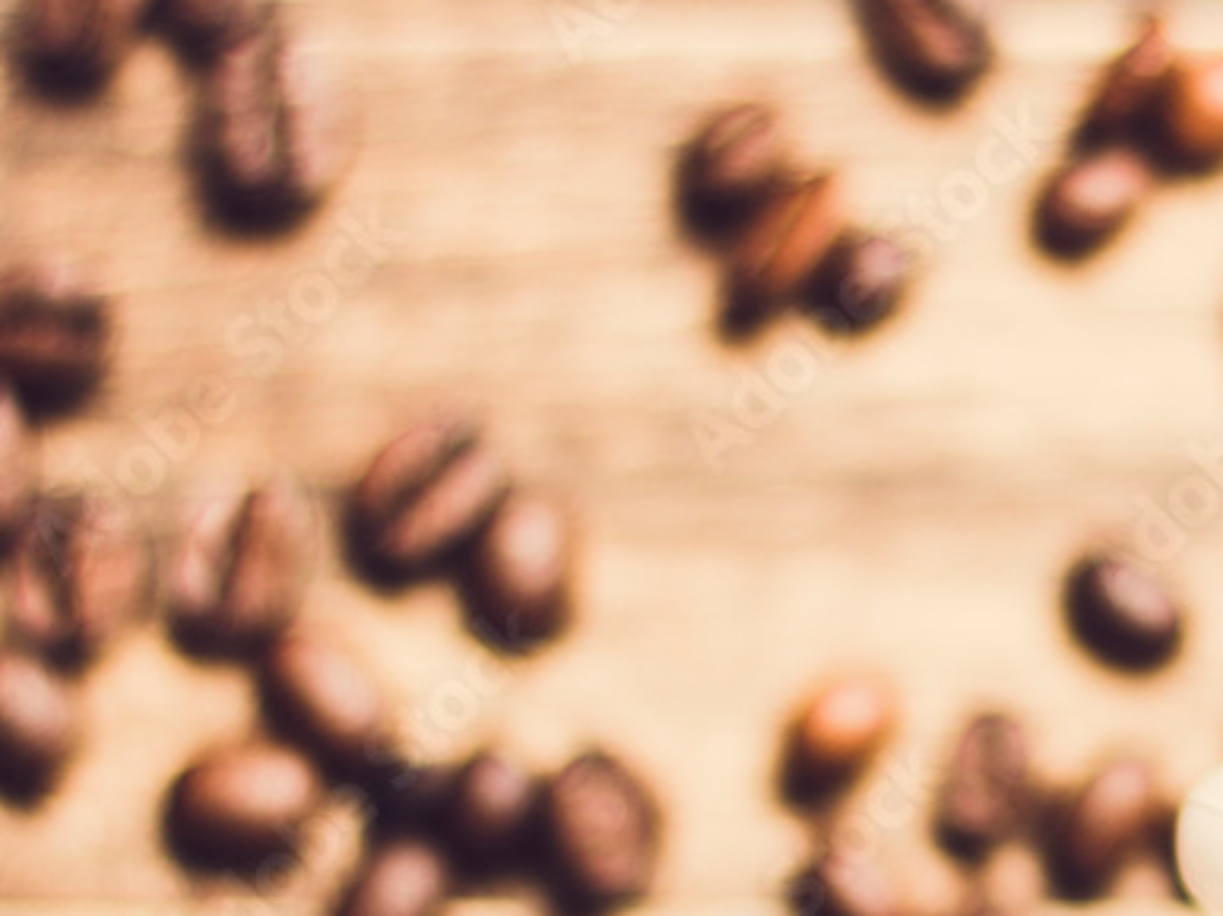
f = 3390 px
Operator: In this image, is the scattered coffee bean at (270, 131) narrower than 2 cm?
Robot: Yes
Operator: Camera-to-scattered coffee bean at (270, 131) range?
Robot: Close to 20.7 cm.
